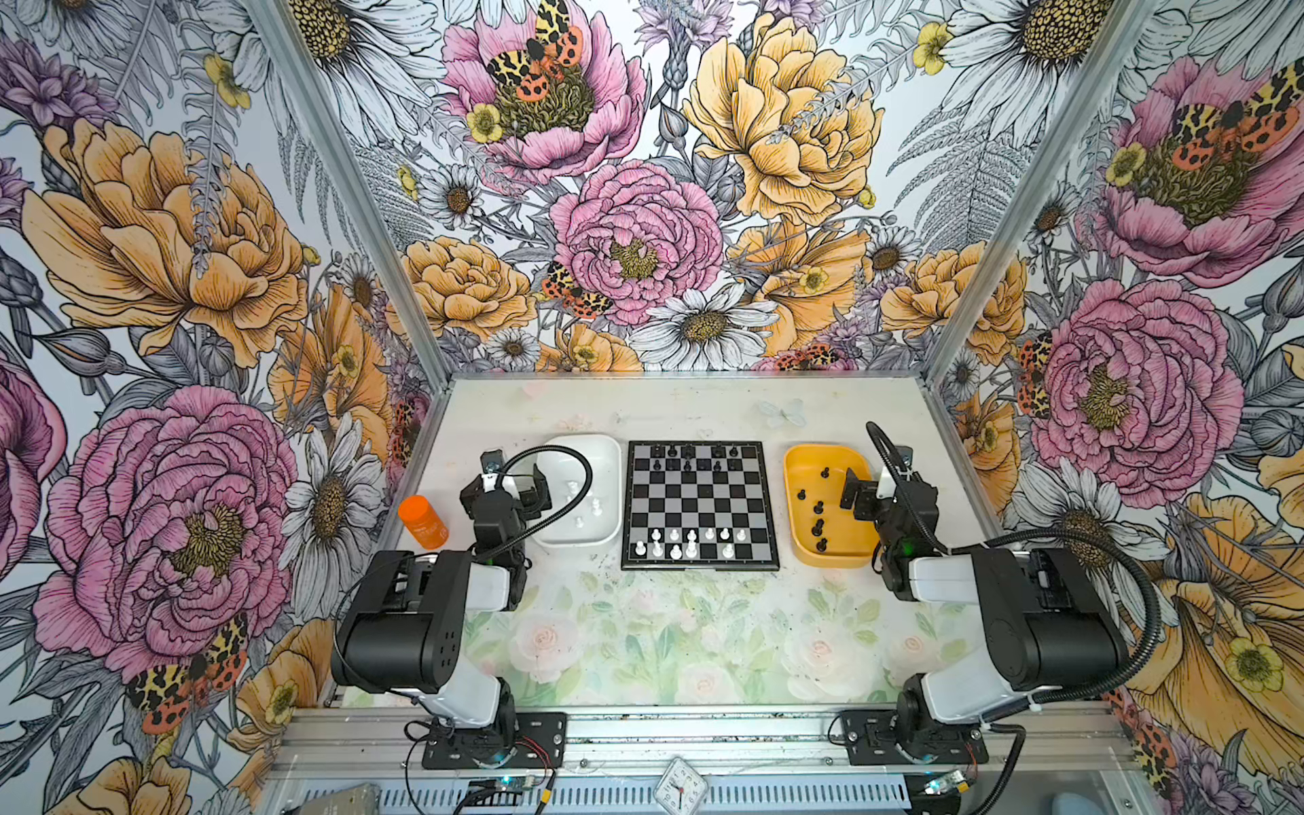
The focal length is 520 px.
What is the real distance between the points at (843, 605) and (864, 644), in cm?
6.9
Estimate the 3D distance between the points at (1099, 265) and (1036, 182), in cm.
20.5
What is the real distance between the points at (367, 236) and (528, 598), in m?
0.737
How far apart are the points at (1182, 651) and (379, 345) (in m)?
1.376
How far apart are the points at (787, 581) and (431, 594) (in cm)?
62.0
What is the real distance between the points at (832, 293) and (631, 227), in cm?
45.5
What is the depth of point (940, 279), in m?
1.097
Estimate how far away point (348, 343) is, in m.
0.921
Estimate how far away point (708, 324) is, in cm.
118.1
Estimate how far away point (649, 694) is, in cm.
79.8
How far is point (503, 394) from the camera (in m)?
1.218
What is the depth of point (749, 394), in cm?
122.1
